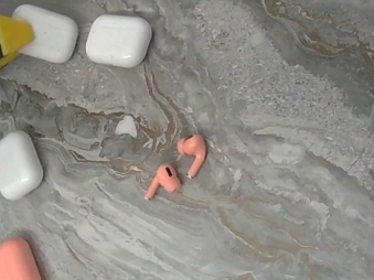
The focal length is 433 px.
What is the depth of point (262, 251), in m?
0.289
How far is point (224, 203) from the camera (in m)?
0.310
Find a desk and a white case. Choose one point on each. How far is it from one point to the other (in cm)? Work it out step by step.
Desk: at (347, 75), depth ~ 29.7 cm
White case: at (53, 33), depth ~ 39.9 cm
Offset across the image ~ 23.6 cm
Depth offset = 39.9 - 29.7 = 10.2 cm
Distance = sqrt(offset across the image**2 + depth offset**2) = sqrt(23.6**2 + 10.2**2) = 25.7 cm
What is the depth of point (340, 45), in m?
0.304
